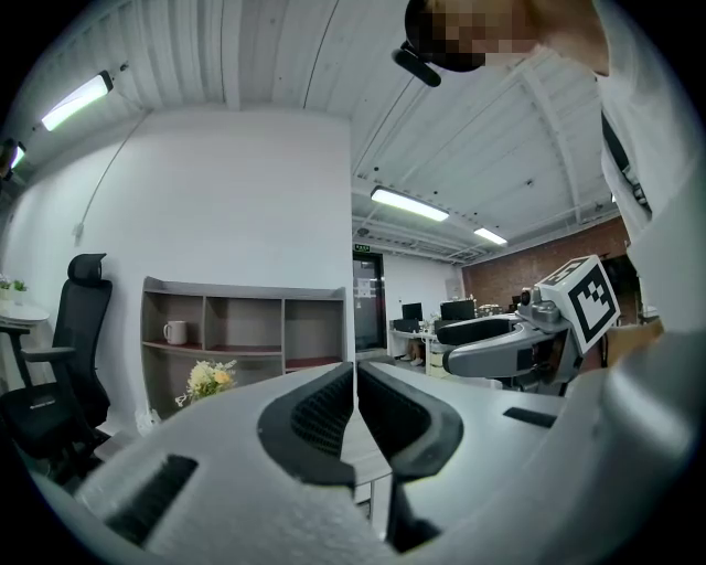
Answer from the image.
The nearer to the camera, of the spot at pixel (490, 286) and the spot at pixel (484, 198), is the spot at pixel (484, 198).
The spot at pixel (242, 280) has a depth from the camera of 67 centimetres.
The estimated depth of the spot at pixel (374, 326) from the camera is 377 centimetres.
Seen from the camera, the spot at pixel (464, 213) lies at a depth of 263 centimetres.
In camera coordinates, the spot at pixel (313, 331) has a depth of 75 centimetres.
